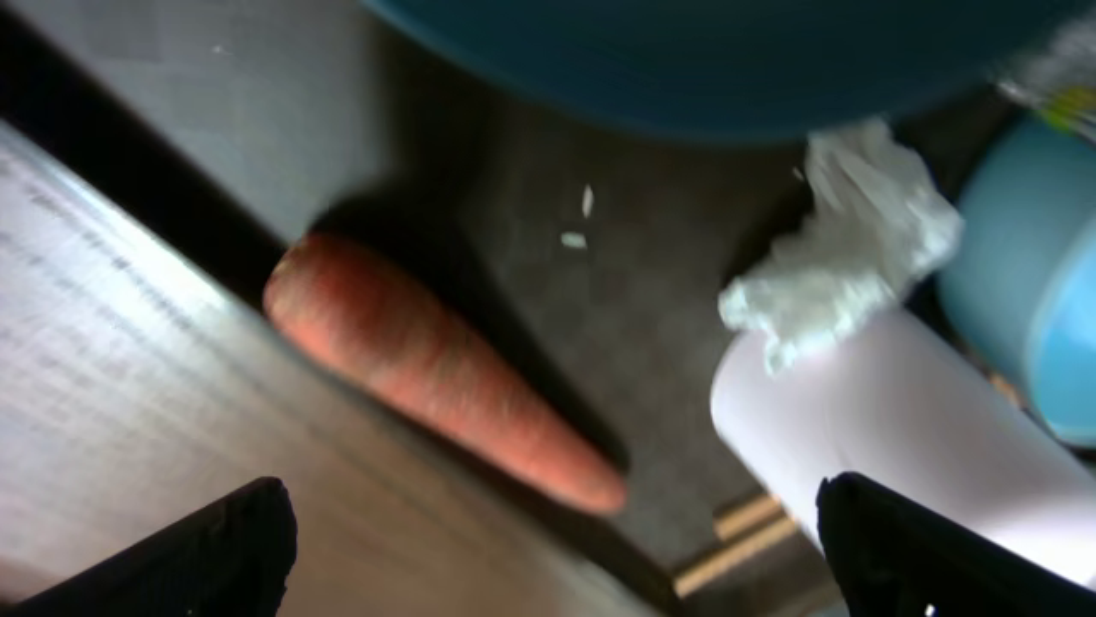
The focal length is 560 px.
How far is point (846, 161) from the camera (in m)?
0.136
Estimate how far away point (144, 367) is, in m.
0.143
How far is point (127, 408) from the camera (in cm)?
14.8
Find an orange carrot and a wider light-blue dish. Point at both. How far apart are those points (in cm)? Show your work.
Orange carrot: pixel (351, 309), depth ≈ 12.1 cm
Wider light-blue dish: pixel (687, 69), depth ≈ 9.8 cm
Difference in the image plane ≈ 8.0 cm
Depth difference = 12.1 − 9.8 = 2.3 cm
Straight-line distance = √(difference in the image plane² + depth difference²) = √(8.0² + 2.3²) = 8.3 cm
